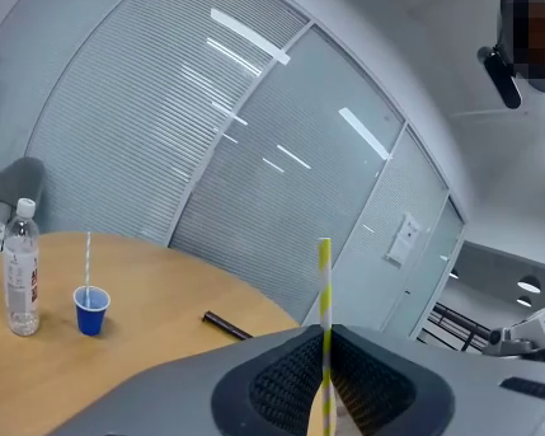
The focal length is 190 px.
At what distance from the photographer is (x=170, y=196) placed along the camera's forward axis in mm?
1035

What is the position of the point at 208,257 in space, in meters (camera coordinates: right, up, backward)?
(-0.377, -0.226, -1.135)

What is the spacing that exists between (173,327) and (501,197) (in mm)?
3777

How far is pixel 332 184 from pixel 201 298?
3.358 ft

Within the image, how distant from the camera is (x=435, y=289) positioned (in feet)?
6.248

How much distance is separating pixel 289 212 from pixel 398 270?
1308 mm

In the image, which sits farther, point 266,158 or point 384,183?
point 384,183

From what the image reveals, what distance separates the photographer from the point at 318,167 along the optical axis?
1212 millimetres

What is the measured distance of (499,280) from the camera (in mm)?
2361

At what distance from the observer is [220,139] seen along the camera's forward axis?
104.6 centimetres

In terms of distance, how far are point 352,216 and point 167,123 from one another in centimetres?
131.4

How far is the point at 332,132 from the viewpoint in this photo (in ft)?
3.916

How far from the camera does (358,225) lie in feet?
4.481

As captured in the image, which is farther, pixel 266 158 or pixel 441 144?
pixel 441 144

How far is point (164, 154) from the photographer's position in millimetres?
993

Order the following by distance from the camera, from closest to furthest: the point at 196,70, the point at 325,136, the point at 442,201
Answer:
the point at 196,70 → the point at 325,136 → the point at 442,201

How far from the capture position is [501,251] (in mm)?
1354

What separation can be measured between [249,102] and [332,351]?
1222 mm

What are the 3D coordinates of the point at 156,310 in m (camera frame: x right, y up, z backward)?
(-0.330, -0.245, -0.486)

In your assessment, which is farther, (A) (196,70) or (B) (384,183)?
(B) (384,183)

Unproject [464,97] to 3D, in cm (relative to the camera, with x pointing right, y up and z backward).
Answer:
(210.3, 151.0, -132.7)

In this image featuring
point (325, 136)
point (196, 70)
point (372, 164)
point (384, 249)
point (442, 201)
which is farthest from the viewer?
point (442, 201)

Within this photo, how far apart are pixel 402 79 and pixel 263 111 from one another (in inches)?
53.06
